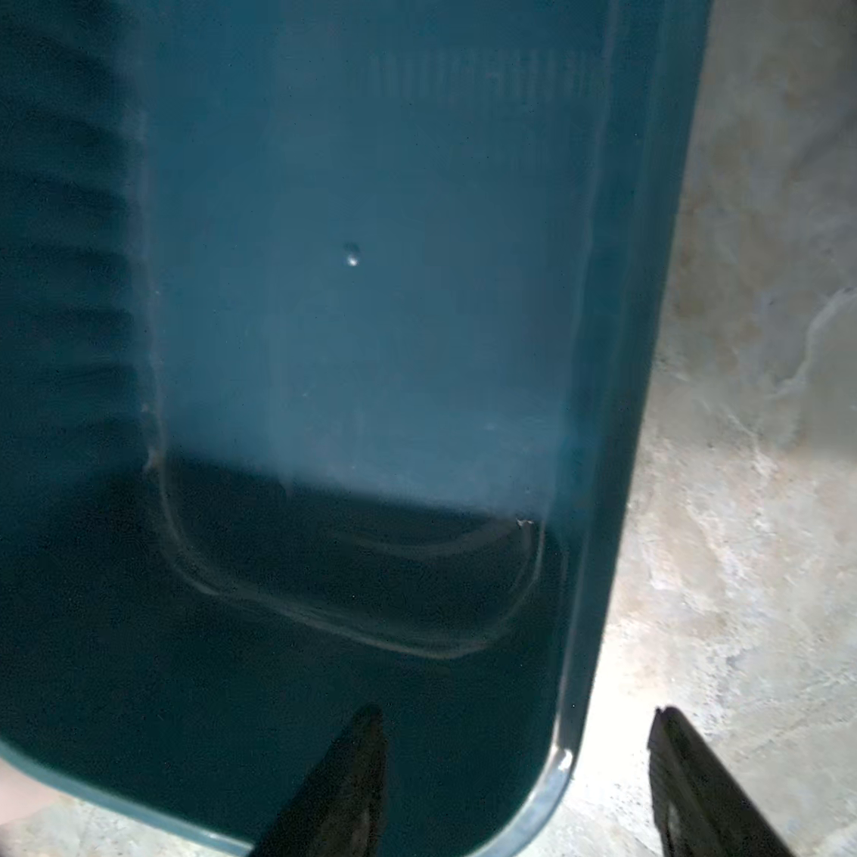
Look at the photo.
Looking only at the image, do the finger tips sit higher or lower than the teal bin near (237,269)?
Lower.
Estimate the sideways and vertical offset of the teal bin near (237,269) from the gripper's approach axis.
8.3 cm left / 6.4 cm up.
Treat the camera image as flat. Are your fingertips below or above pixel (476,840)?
Above.
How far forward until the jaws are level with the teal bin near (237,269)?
9.8 cm.
